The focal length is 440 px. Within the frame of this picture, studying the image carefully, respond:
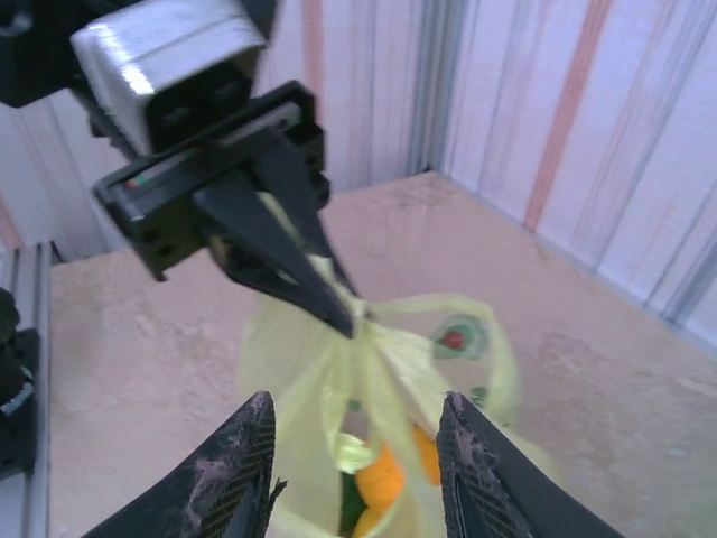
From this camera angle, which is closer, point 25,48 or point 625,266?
point 25,48

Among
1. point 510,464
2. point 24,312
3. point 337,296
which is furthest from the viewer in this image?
point 24,312

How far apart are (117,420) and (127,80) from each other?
1.454 ft

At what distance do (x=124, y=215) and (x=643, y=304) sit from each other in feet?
2.278

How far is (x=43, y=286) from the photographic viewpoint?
62.0 cm

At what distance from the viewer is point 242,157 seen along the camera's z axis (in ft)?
0.570

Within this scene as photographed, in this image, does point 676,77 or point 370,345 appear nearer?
point 370,345

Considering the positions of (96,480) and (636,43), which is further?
(636,43)

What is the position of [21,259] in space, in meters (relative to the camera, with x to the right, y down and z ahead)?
(-0.511, -0.010, 0.670)

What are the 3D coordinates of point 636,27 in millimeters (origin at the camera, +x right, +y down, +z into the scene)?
(351, -298, 546)

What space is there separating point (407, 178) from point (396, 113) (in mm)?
132

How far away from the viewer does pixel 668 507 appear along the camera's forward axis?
1.290ft

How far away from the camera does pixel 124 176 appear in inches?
6.55

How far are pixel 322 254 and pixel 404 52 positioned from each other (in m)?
0.773

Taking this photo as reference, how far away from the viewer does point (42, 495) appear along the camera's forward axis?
39.5cm

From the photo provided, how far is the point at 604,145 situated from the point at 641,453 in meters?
0.413

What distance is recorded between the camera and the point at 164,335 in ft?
1.801

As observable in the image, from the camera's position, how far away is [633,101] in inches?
22.61

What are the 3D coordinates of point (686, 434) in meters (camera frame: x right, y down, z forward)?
(0.340, 0.173, 0.450)

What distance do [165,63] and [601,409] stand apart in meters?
0.519

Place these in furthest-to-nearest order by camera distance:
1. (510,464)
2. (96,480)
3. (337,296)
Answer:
(96,480)
(337,296)
(510,464)

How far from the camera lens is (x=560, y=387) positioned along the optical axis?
0.495m

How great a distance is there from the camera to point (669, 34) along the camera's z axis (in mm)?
518
